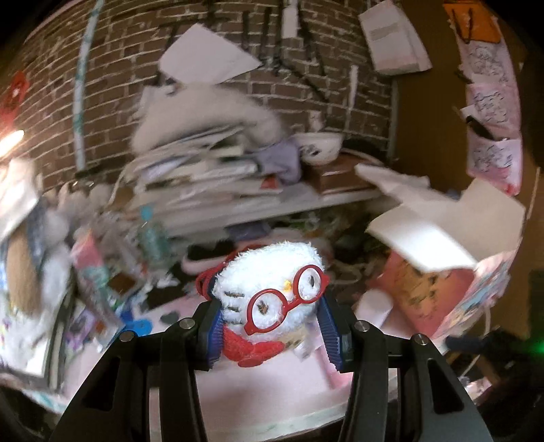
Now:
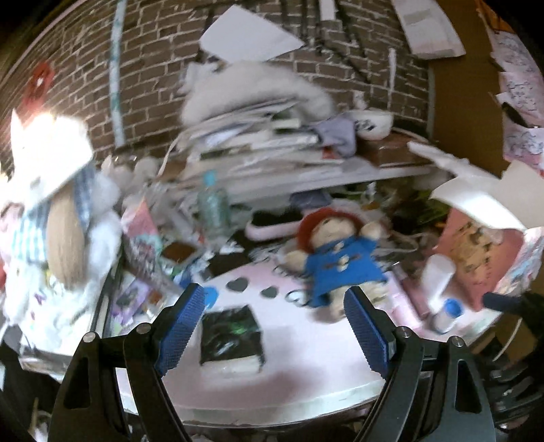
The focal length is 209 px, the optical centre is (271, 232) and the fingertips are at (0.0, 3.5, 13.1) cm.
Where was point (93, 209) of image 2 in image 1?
[45, 244]
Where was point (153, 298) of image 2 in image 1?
[98, 328]
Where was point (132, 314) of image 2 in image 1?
[82, 341]
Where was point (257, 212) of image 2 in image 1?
[192, 246]
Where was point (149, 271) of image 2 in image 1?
[94, 303]
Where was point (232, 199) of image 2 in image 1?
[169, 232]
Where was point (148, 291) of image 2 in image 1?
[93, 321]
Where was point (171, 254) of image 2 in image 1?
[115, 286]
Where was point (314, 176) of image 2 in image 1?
[250, 208]
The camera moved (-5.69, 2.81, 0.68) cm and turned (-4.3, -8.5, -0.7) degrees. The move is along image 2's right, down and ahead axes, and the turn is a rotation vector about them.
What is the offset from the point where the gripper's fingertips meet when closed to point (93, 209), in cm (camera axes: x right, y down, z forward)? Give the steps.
In image 1: (45, 244)
Lens distortion: too large to triangulate
Depth by eye ≈ 19.0 cm
Right of the camera ≈ -22.3 cm
Down from the camera ≈ -2.9 cm
From the fingertips = (right, down, depth) - fingertips = (-22.3, -2.9, 19.0) - (0.0, 3.5, 13.1) = (-22.3, -6.4, 5.9) cm
Between the fingers? no
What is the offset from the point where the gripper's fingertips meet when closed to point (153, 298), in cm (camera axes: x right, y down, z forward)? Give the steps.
In image 1: (98, 328)
Lens distortion: too large to triangulate
Depth by eye ≈ 21.5 cm
Right of the camera ≈ -14.3 cm
Down from the camera ≈ 8.1 cm
From the fingertips = (right, down, depth) - fingertips = (-14.3, 8.1, 21.5) - (0.0, 3.5, 13.1) = (-14.3, 4.6, 8.4) cm
Between the fingers? no
